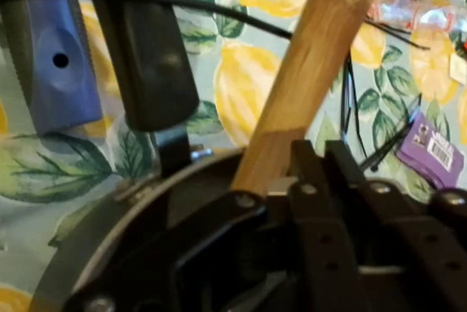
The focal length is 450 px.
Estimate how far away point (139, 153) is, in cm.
24.3
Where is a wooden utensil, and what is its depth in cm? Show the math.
Location: (312, 52)
Edges: (289, 45), (340, 69)
Apparent size = √((340 - 289)² + (69 - 45)²) = 56 px
True size ≈ 2.2 cm
Distance = focal length × true size / apparent size = 450 × 2.2 / 56 = 17.7 cm
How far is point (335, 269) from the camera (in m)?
0.087
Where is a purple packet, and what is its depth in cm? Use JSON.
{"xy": [430, 152], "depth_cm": 36.7}
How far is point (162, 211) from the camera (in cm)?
16.2
